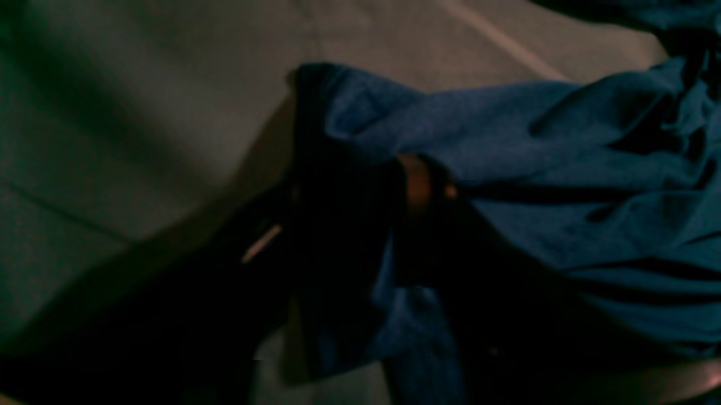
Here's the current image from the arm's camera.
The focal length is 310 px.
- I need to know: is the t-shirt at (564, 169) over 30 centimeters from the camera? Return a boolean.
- false
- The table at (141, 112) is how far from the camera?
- 11.1 centimeters
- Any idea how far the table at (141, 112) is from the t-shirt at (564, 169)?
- 18.8 centimeters
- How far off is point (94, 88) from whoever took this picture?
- 10.7 centimeters
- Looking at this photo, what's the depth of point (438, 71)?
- 14.5 centimeters
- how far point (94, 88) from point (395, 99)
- 11.1 centimeters
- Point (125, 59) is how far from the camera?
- 11.0 centimeters
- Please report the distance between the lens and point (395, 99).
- 12.8 centimeters
